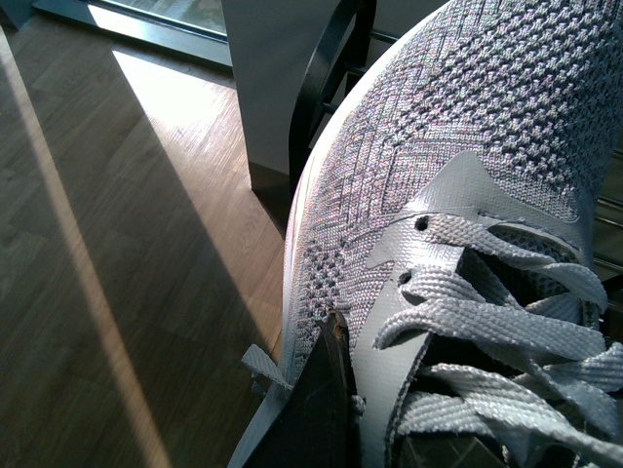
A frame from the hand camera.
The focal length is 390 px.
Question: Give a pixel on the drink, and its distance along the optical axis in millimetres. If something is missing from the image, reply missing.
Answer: missing

